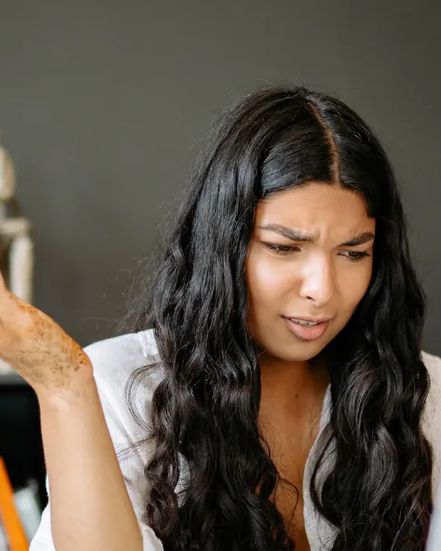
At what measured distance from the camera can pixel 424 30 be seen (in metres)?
2.75

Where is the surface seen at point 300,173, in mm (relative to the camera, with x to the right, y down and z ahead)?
(104, -131, 1511)

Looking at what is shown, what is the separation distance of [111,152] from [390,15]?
74 centimetres

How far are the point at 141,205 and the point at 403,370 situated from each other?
3.33 ft

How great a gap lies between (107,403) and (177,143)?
115 centimetres

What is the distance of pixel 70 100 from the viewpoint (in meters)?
2.54

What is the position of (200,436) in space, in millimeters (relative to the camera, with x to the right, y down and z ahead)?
(-26, 207, 1492)

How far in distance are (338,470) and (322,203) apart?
0.37 metres

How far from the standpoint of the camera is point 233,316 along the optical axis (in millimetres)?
1542

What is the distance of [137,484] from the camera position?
4.65ft

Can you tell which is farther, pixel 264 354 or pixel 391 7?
pixel 391 7

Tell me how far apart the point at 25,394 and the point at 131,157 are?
1.89 feet

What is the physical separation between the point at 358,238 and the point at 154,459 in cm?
39

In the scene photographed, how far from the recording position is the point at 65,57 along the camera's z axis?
255 centimetres

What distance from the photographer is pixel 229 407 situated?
1.51 meters

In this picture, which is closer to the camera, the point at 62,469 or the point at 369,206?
the point at 62,469

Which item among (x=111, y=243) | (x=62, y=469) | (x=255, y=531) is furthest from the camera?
(x=111, y=243)

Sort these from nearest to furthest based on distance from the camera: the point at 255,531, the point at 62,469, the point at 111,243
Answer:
1. the point at 62,469
2. the point at 255,531
3. the point at 111,243

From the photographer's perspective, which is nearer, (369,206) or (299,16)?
(369,206)

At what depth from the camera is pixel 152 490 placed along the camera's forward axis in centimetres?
142

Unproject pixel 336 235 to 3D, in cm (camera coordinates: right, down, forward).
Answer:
(15, -5, 150)

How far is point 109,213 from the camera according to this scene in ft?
8.27

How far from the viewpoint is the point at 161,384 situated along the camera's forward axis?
1.53 meters
